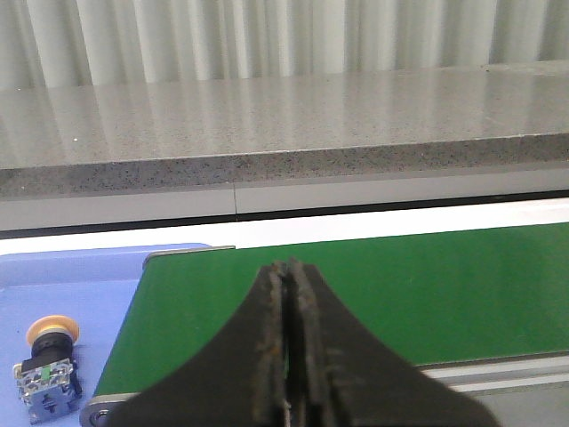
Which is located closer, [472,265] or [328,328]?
[328,328]

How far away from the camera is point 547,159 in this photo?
0.571 meters

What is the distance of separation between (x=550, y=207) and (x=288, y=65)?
68.5 centimetres

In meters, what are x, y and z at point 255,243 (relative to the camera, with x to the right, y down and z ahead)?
(-0.035, 0.059, 0.516)

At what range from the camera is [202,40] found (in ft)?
3.301

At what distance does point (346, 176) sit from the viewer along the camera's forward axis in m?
0.560

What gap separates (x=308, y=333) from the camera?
80mm

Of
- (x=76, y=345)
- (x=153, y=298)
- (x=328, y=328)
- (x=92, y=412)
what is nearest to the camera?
(x=328, y=328)

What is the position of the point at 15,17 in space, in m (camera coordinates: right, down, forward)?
(-0.589, -0.385, 0.959)

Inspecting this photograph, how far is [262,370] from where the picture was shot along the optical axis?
6.5cm

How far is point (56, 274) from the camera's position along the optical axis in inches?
17.85

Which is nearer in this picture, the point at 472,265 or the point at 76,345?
the point at 472,265

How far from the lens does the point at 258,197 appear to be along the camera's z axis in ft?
1.877

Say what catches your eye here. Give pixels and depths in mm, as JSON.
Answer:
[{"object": "light blue tray", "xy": [89, 298], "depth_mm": 432}, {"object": "button", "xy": [50, 370], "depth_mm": 312}, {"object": "green conveyor belt", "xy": [399, 293], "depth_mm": 315}]

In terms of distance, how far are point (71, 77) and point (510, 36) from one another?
1.061m

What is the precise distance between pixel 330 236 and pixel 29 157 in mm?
391

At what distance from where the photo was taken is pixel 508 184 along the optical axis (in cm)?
59.2

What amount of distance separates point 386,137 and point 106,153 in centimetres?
36.0
